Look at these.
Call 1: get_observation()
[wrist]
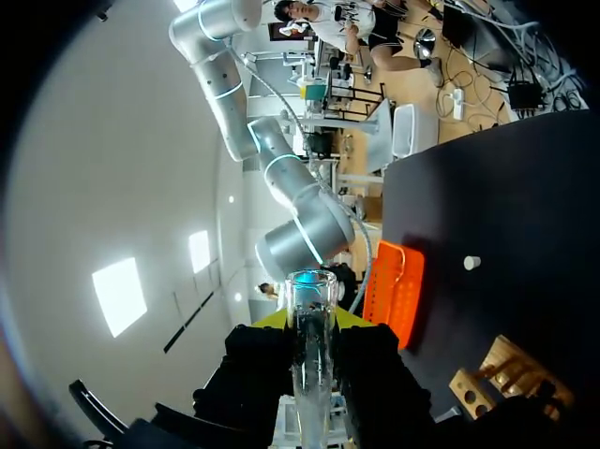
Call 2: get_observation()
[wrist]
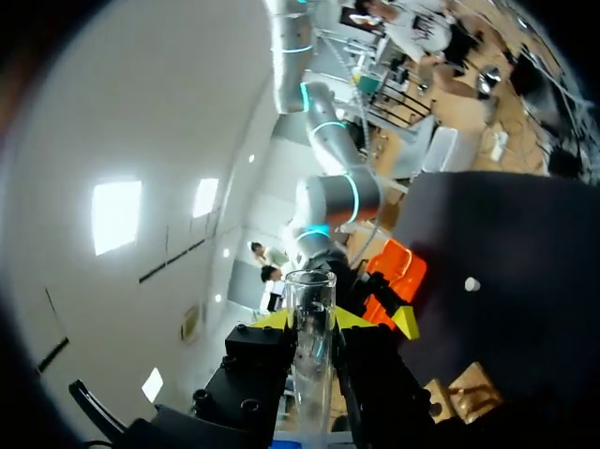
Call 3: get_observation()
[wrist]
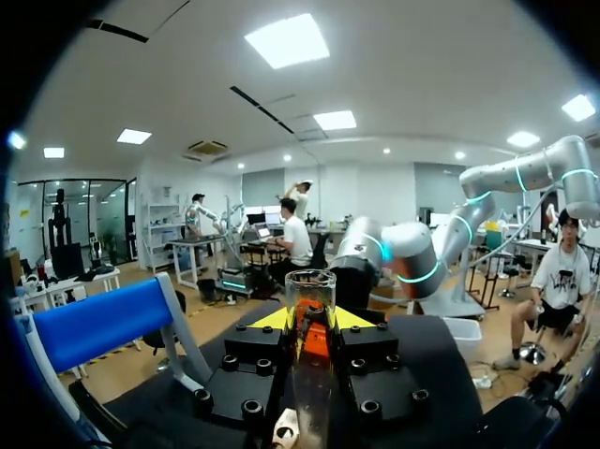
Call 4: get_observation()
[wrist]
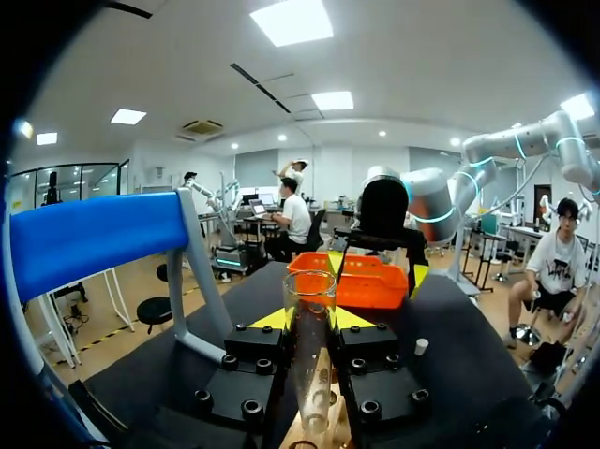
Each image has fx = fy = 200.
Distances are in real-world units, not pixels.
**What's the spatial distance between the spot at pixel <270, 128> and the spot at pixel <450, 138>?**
Roughly 4.07 m.

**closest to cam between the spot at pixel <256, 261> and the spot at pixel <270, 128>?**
The spot at pixel <256, 261>, by the look of it.

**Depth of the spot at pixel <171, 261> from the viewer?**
It's roughly 0.23 m from the lens.

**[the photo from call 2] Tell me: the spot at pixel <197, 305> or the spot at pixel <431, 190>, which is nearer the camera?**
The closer one is the spot at pixel <431, 190>.

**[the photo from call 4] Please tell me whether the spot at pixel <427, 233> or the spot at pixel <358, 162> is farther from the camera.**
It's the spot at pixel <358, 162>.

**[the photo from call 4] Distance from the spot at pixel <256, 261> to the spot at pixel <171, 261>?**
2.58 m

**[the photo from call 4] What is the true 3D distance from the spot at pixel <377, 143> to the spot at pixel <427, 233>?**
Around 5.13 m, point to point.

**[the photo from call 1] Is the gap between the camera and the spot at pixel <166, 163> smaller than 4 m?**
yes

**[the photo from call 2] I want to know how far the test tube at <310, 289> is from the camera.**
Depth: 0.09 m.

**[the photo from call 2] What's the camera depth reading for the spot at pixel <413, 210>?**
Depth: 0.54 m.

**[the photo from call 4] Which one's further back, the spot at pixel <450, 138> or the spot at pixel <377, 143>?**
The spot at pixel <377, 143>.

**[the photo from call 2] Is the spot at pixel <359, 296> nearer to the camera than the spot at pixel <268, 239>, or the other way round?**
The spot at pixel <359, 296> is nearer.

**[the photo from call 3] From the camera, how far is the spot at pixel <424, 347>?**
Depth: 0.42 m.

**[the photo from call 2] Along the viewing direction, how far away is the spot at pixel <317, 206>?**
It's roughly 0.35 m from the lens.

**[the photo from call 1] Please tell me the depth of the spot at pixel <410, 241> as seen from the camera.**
Roughly 0.46 m from the viewpoint.

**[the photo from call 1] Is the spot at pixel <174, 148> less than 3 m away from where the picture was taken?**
yes

